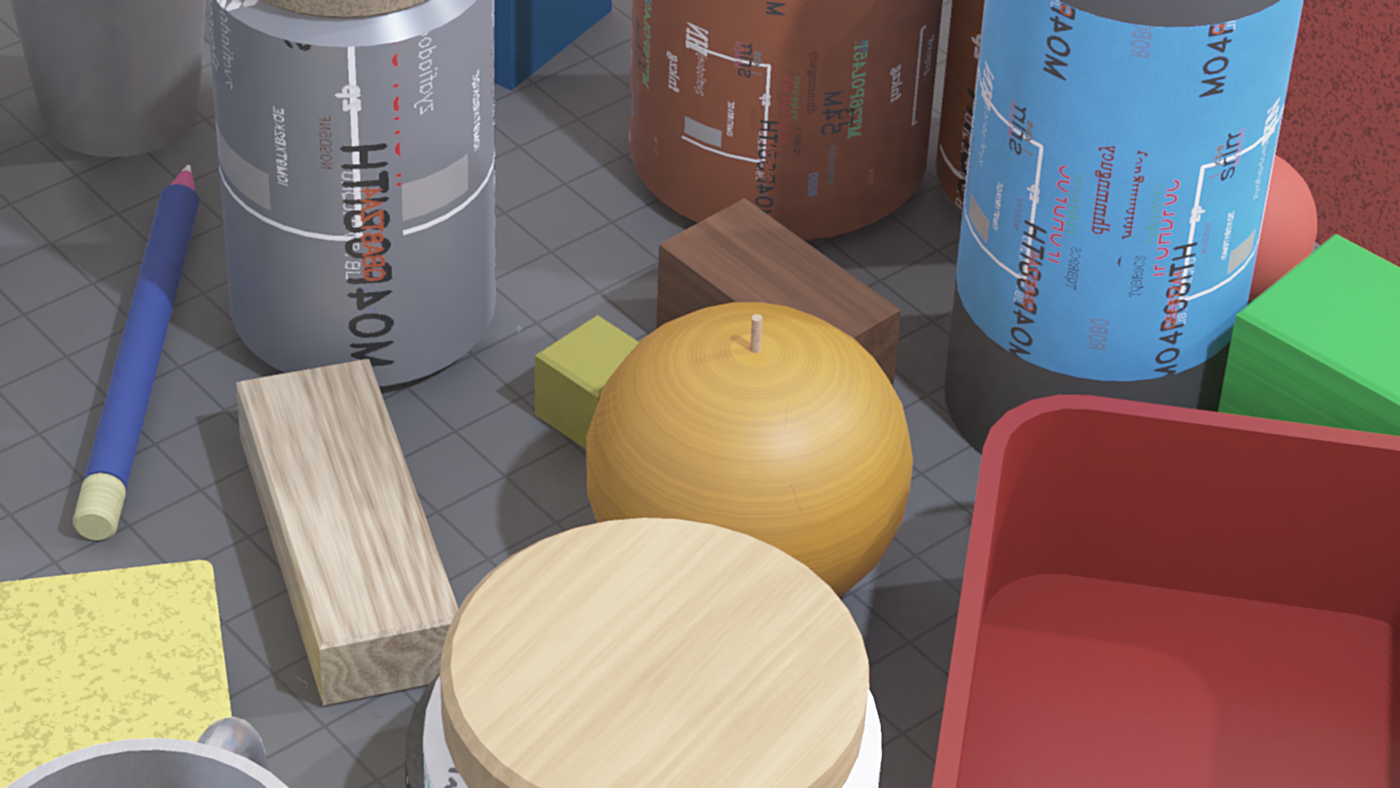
- Say which is more distant from the camera: the block @ (346, 529) or the spot at (432, 698).
- the block @ (346, 529)
- What's farther from the viewpoint: the spot at (420, 708) or the spot at (814, 637)?
- the spot at (420, 708)
- If I'm looking through this camera, how far away is the marker @ (137, 361)? Roughly is fine. Say it as you would aloud.
- nine hundred four millimetres
- Along the viewing direction, how far away is the spot at (208, 77)? Roughly is fine. Say it as you would aloud.
- one thousand sixteen millimetres
- Is distance camera to the spot at (451, 461) smaller than 400 millimetres?
- no
- Quick check: how far is the marker @ (137, 361) from the block @ (346, 529)? Roughly is fine. Say it as you would aloud.
- ninety-six millimetres
